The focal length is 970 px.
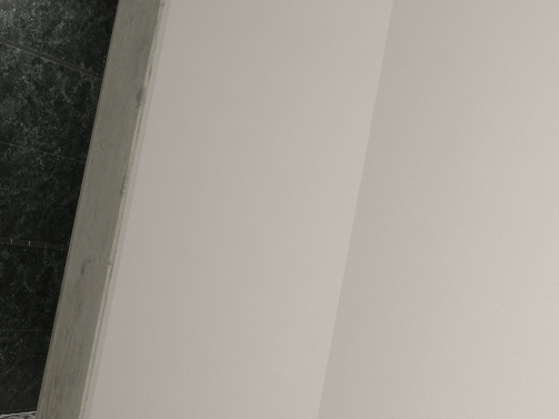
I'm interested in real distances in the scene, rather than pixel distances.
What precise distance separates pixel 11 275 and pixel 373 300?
3934 millimetres

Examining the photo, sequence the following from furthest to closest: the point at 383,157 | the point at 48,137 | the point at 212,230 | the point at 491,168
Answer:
1. the point at 48,137
2. the point at 212,230
3. the point at 383,157
4. the point at 491,168

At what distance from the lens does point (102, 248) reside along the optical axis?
121 inches

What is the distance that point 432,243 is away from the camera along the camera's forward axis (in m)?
2.52

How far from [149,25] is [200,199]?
0.59 m

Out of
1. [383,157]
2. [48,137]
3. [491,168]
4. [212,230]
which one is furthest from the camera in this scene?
[48,137]

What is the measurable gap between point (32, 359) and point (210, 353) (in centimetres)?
378

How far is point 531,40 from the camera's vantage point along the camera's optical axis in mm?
2424

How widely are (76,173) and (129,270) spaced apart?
140 inches

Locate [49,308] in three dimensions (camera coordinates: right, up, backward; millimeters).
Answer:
(-1446, -629, -6411)

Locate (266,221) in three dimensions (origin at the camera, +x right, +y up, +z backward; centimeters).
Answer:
(-4, -4, -282)

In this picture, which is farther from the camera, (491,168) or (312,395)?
(312,395)

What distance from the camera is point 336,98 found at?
9.04 ft

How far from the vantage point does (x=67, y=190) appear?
21.0ft

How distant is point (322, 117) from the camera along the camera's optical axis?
2.77m

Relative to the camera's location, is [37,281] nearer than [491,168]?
No

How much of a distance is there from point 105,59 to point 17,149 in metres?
0.92

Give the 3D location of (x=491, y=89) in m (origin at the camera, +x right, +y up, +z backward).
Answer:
(0.55, 0.31, -2.48)

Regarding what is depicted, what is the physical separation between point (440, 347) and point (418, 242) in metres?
0.28

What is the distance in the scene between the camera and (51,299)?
253 inches

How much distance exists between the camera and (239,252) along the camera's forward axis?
2.85 meters

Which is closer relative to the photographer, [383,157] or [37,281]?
[383,157]

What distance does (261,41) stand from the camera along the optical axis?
9.49ft
